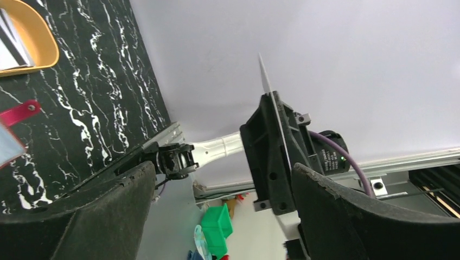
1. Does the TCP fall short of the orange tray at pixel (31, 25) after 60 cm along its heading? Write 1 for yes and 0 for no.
0
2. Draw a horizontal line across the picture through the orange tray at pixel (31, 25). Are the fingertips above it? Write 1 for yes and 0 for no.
0
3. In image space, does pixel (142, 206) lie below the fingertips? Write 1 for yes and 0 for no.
1
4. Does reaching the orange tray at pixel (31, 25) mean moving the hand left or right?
left
